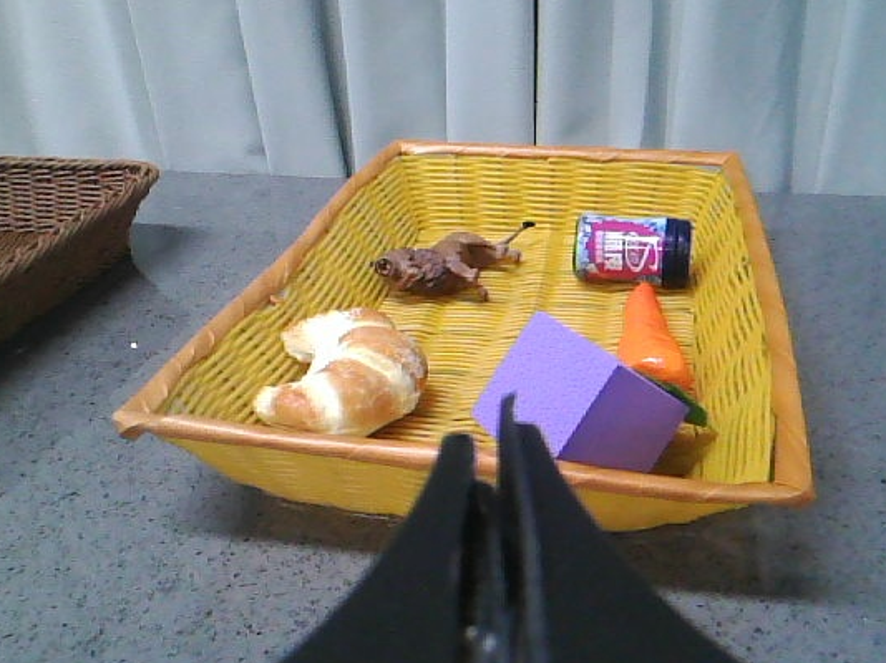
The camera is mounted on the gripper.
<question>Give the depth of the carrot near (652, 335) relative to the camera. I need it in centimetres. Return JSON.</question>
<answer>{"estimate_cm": 44.7}</answer>
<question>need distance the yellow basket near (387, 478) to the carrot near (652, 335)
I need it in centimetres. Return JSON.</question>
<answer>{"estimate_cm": 17.7}</answer>
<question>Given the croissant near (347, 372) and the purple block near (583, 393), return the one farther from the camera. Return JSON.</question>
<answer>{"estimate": "croissant"}</answer>
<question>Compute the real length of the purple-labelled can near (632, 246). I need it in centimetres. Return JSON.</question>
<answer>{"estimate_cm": 7.7}</answer>
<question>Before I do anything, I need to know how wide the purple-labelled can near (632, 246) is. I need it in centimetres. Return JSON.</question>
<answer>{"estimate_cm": 4.4}</answer>
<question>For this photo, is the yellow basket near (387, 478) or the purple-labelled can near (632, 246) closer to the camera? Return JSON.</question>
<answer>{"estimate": "yellow basket"}</answer>
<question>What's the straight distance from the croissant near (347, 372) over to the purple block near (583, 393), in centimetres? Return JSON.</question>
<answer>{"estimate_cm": 12.7}</answer>
